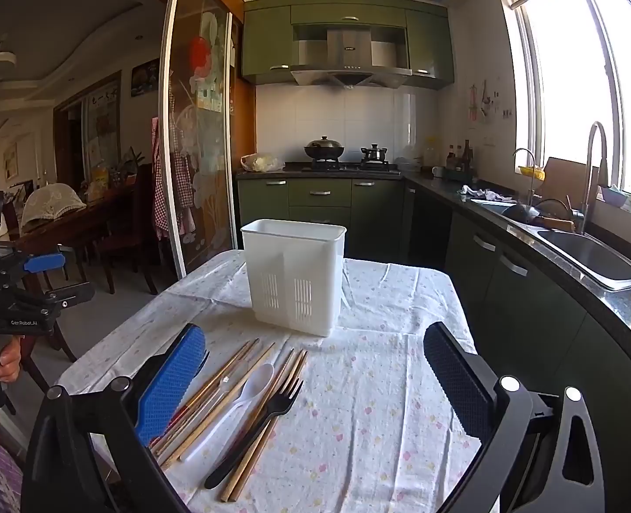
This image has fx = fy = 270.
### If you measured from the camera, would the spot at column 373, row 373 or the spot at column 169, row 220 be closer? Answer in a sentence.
Comparing the spot at column 373, row 373 and the spot at column 169, row 220, the smaller distance from the camera belongs to the spot at column 373, row 373.

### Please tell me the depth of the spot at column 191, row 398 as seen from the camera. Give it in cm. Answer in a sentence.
The range from the camera to the spot at column 191, row 398 is 26.9 centimetres.

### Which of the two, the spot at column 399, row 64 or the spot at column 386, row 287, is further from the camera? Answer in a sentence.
Of the spot at column 399, row 64 and the spot at column 386, row 287, the more remote from the camera is the spot at column 399, row 64.

